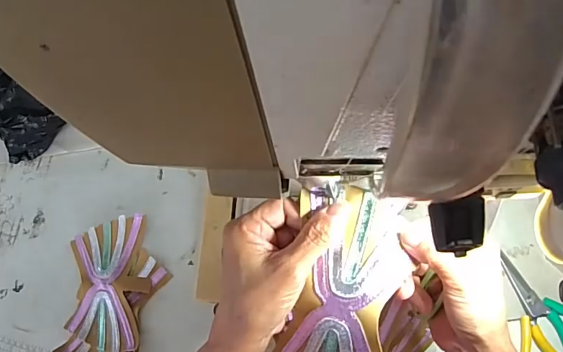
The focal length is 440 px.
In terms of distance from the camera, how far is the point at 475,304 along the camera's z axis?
0.256 metres

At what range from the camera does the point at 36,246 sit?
49.3cm

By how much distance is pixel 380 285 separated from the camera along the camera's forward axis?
0.906ft

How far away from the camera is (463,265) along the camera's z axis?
0.864ft

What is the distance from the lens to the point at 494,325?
25.6cm

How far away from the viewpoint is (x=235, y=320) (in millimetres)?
266
